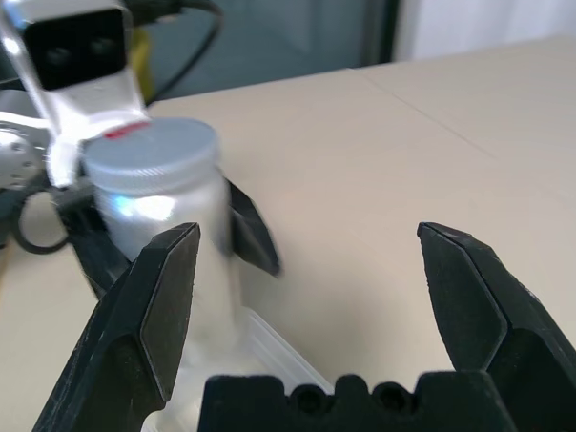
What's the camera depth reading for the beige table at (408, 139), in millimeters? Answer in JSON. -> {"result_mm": 562}
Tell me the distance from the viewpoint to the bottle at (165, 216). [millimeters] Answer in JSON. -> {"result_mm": 145}
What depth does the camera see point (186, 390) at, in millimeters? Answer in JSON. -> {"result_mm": 256}
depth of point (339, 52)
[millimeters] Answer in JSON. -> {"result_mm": 1471}
